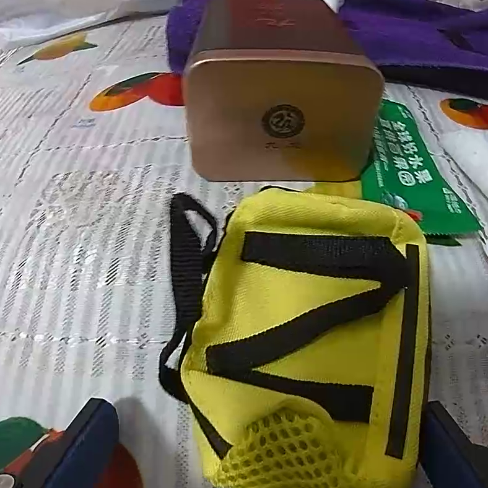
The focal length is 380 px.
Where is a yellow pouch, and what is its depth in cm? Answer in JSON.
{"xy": [303, 373], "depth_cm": 10.7}
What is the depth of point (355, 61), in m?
0.126
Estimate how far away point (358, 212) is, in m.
0.128
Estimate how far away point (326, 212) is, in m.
0.129
